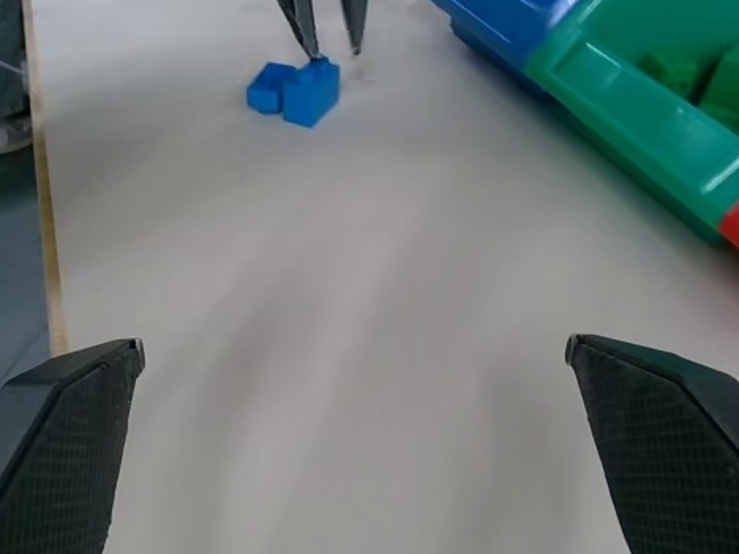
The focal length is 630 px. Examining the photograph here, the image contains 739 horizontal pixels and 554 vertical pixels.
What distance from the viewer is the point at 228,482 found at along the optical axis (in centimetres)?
15.8

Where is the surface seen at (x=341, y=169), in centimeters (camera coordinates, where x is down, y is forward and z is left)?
(-4.6, 26.9, 1.2)

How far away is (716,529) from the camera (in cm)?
6.8

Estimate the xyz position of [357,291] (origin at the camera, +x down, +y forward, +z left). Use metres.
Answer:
(0.005, 0.215, 0.004)

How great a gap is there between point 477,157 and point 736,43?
15.1 centimetres

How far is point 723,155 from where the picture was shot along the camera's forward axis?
0.23 metres

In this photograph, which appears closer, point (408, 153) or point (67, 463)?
point (67, 463)

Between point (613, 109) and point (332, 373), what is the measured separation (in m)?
0.16

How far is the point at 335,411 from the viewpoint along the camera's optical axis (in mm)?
178

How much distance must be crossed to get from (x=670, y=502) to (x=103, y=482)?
0.236 ft

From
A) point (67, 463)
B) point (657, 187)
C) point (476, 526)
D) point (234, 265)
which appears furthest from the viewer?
point (657, 187)

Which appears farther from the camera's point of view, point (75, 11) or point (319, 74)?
point (75, 11)

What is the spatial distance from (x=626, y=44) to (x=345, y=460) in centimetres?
23.6

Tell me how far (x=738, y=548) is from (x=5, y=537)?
73mm

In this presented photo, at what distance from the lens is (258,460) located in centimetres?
16.3

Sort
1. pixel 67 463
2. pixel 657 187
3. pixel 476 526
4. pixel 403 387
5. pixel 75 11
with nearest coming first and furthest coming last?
1. pixel 67 463
2. pixel 476 526
3. pixel 403 387
4. pixel 657 187
5. pixel 75 11

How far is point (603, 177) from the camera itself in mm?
277

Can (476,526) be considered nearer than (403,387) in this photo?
Yes

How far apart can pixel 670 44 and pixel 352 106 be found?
0.15 m

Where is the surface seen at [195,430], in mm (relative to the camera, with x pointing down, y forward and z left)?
(42, 168, 48)

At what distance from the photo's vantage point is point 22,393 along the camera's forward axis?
2.72 inches

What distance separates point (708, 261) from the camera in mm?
241

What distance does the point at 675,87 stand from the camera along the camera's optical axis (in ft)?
0.96
